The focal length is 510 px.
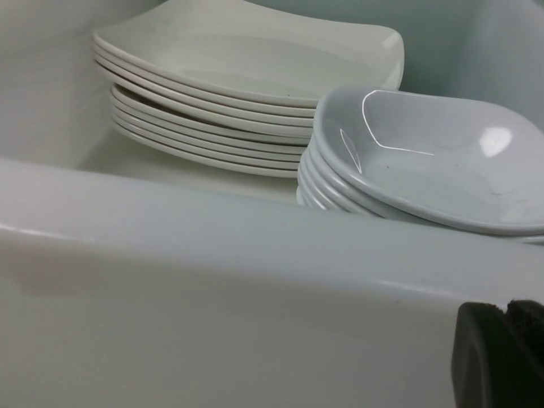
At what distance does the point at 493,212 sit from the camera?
9.24 inches

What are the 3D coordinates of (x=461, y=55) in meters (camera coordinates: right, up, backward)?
(0.215, 0.169, -0.574)

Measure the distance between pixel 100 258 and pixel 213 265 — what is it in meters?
0.028

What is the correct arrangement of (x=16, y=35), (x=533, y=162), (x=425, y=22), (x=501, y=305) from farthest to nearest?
(x=425, y=22), (x=16, y=35), (x=533, y=162), (x=501, y=305)

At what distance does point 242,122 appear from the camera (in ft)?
1.245

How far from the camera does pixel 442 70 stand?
0.588 m

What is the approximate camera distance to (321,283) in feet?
0.416

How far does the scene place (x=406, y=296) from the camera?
126mm

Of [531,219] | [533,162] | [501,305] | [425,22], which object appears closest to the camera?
[501,305]

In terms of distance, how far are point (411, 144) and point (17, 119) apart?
0.250 meters

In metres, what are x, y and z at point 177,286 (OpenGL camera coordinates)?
(-0.024, -0.021, -0.132)

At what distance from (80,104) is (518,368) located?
378 millimetres

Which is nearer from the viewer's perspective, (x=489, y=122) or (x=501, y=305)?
(x=501, y=305)

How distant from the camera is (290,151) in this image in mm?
396

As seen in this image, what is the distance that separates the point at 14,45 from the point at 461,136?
27.8 cm

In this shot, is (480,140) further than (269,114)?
No

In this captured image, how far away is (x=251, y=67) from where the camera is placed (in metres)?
0.441

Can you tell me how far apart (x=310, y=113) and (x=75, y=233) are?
0.849 feet

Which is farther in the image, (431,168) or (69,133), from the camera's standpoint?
(69,133)

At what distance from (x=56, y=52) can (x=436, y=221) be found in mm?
297

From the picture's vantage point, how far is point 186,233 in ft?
0.434

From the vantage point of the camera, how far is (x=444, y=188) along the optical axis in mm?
249

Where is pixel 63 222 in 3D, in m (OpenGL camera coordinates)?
(-0.052, -0.005, -0.131)
